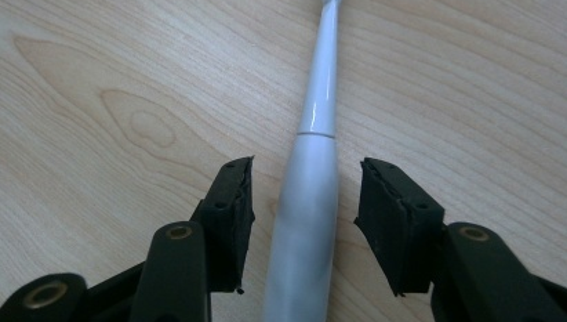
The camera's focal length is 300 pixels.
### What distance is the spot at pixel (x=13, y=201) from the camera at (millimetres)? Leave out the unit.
144

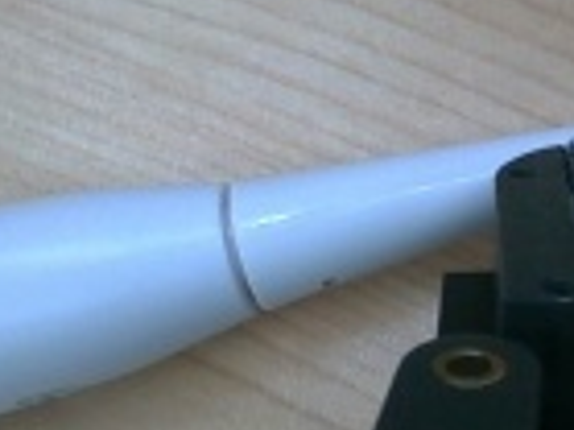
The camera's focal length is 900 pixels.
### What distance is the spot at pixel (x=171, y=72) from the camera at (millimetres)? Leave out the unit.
137

